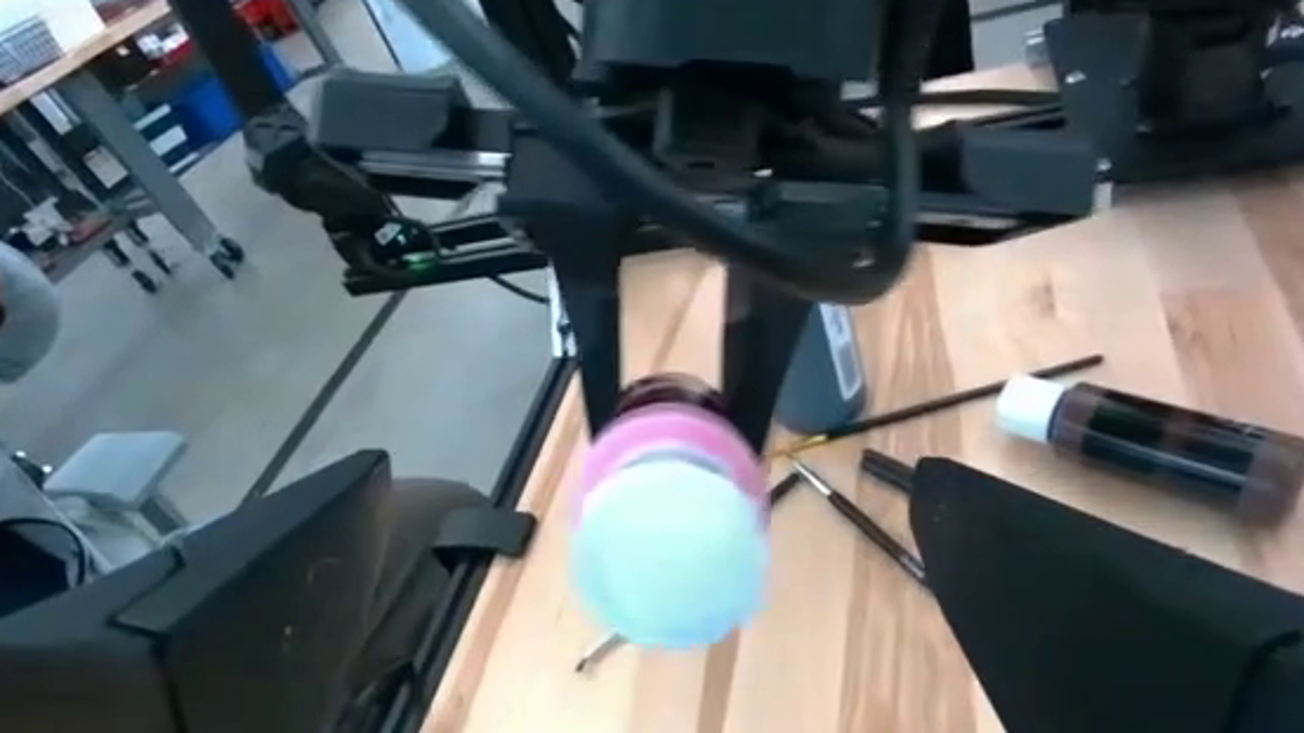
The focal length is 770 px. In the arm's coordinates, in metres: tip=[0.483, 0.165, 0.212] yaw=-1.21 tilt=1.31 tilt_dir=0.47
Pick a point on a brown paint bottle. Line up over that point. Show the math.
Brown paint bottle: at (1203, 456)
Going straight down, the gripper lands at: (656, 483)
Gap right in the picture ≈ 0.155 m
Gap up in the picture ≈ 0.123 m
Picture right, in the arm's axes = (cos(yaw), sin(yaw)) = (cos(-1.21), sin(-1.21)) = (0.353, -0.936)
Picture up, in the arm's axes = (-sin(yaw), cos(yaw)) = (0.936, 0.353)
Move = gap right × picture right + gap up × picture up = 0.155 × (0.353, -0.936) + 0.123 × (0.936, 0.353) = (0.170, -0.102) m
Target = tip + move = (0.483, 0.165) + (0.170, -0.102) = (0.653, 0.063) m
Distance to move = √(0.170² + (-0.102)²) = 0.198 m
Lined up to begin with (within 0.02 m)? 0.198 ≥ 0.02, so no
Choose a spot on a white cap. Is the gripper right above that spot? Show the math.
White cap: at (1031, 394)
Going straight down, the gripper lands at: (656, 483)
Gap right in the picture ≈ 0.119 m
Gap up in the picture ≈ 0.175 m
Picture right, in the arm's axes = (cos(yaw), sin(yaw)) = (cos(-1.21), sin(-1.21)) = (0.353, -0.936)
Picture up, in the arm's axes = (-sin(yaw), cos(yaw)) = (0.936, 0.353)
Move = gap right × picture right + gap up × picture up = 0.119 × (0.353, -0.936) + 0.175 × (0.936, 0.353) = (0.206, -0.050) m
Target = tip + move = (0.483, 0.165) + (0.206, -0.050) = (0.689, 0.115) m
Distance to move = √(0.206² + (-0.050)²) = 0.212 m
Lined up (within 0.02 m)? 0.212 ≥ 0.02, so no
